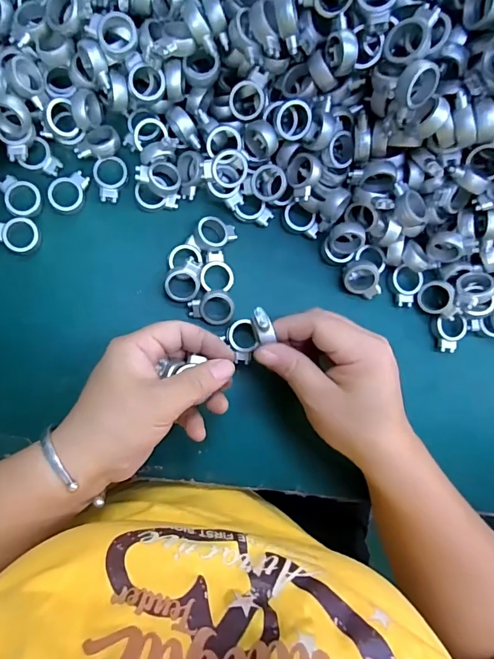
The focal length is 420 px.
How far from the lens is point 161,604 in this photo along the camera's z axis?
0.189 metres

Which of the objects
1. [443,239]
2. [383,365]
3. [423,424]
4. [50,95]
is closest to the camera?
[383,365]

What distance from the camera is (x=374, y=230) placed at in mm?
341

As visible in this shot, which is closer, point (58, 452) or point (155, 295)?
point (58, 452)

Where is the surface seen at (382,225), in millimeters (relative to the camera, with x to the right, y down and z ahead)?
(100, -79, 337)

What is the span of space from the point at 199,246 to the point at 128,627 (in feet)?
0.797

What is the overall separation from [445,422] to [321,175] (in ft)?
0.750

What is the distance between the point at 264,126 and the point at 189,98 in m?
0.063

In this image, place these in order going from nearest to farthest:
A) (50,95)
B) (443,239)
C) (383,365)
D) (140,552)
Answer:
1. (140,552)
2. (383,365)
3. (50,95)
4. (443,239)

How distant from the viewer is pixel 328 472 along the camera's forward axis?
0.343 meters

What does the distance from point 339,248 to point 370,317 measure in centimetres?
6.6

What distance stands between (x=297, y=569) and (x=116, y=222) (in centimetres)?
26.1

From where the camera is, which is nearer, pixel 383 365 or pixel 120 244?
pixel 383 365

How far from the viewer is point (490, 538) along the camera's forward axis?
0.303 m

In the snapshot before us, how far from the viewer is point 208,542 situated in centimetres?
23.0

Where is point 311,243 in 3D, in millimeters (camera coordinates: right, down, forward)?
(50, -69, 350)

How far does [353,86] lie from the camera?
0.306 meters

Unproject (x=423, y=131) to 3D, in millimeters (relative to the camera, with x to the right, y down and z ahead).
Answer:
(113, -129, 293)

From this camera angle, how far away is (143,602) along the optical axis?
18.4 centimetres

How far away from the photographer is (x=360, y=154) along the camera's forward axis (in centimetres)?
31.9

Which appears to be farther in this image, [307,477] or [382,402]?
[307,477]

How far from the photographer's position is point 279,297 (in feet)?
1.126
